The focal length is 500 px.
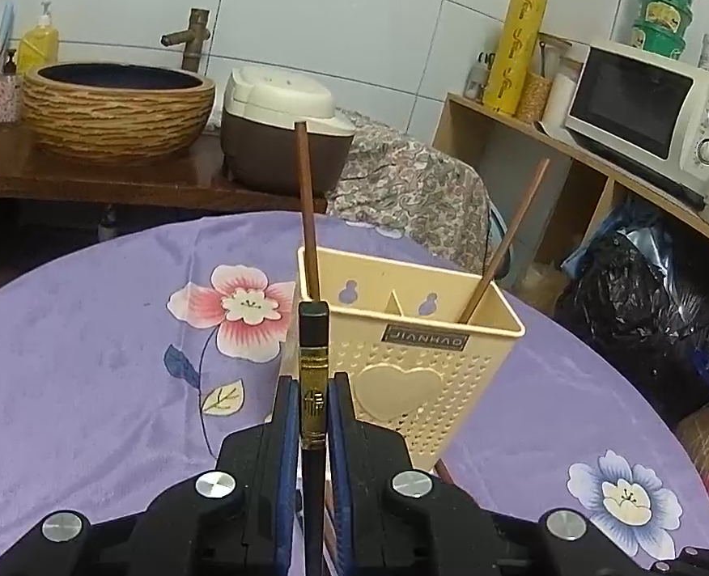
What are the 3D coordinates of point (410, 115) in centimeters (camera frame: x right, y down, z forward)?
(16.8, -49.6, 137.2)

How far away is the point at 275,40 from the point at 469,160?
711mm

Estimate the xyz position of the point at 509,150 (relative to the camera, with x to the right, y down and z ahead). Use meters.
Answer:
(0.474, -0.407, 1.413)

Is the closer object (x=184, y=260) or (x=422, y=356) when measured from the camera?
(x=422, y=356)

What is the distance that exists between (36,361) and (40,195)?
17.94 inches

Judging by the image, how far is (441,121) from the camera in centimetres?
141.3

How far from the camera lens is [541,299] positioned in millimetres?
1221

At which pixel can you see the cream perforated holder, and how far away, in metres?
(418, 366), 0.299 metres

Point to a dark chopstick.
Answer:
[312, 366]

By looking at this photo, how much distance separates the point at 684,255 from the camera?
79.4 cm

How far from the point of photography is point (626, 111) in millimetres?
931

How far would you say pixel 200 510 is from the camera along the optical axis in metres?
0.073

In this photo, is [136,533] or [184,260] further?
[184,260]

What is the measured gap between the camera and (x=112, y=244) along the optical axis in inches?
20.95

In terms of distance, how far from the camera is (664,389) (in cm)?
76.1

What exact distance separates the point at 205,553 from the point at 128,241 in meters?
0.540

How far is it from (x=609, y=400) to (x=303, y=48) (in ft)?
3.492

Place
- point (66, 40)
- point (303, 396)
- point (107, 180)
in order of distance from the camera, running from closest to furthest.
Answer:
point (303, 396)
point (107, 180)
point (66, 40)

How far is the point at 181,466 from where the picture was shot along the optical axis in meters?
0.320
